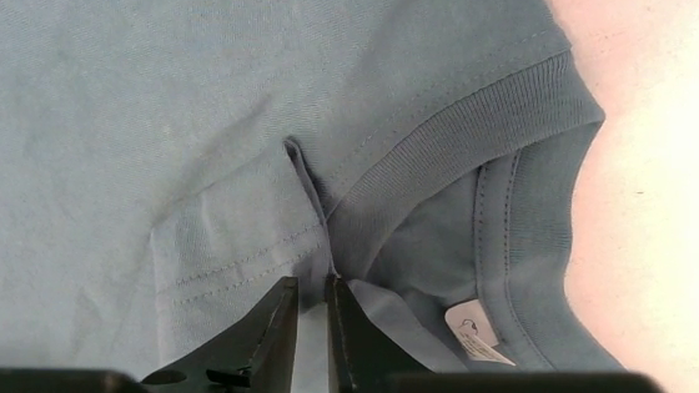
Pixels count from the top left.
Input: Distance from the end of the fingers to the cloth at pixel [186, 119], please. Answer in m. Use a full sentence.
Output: Right now, the cloth is 0.068 meters from the gripper tips.
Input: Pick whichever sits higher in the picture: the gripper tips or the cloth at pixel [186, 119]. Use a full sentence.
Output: The cloth at pixel [186, 119] is higher in the picture.
